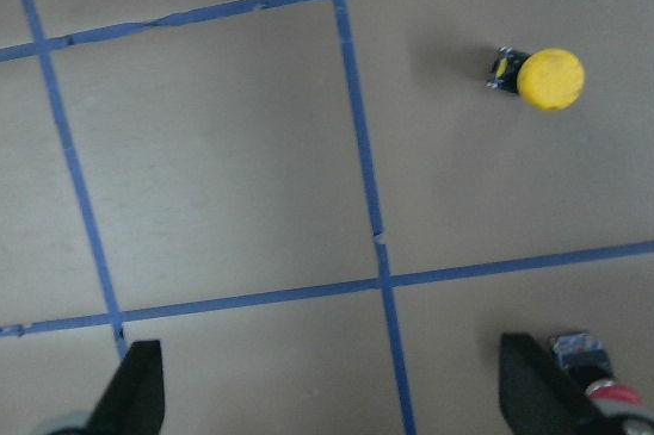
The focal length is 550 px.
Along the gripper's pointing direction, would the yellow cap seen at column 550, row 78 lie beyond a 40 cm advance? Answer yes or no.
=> no
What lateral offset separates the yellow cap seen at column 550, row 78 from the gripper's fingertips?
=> 146 mm to the right
